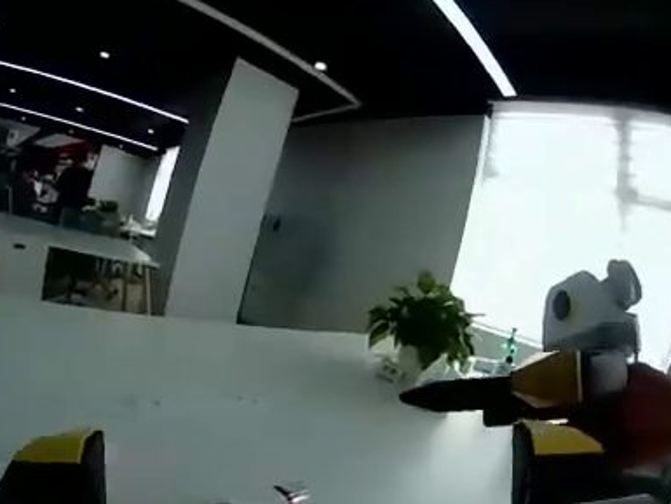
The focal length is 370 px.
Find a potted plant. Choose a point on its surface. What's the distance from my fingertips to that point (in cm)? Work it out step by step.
Where the fingertips would meet: at (296, 405), depth ≈ 12.4 cm
Potted plant: at (424, 320), depth ≈ 112.5 cm
Forward = object depth - fingertip depth = 112.5 - 12.4 = 100.1 cm
Right of the fingertips ≈ 38.8 cm
Down from the fingertips ≈ 13.0 cm
Distance = √(forward² + right² + down²) = √(100.1² + 38.8² + 13.0²) = 108.1 cm
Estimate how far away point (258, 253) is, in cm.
405.0
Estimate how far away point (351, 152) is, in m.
3.451
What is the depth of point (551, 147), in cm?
215.1
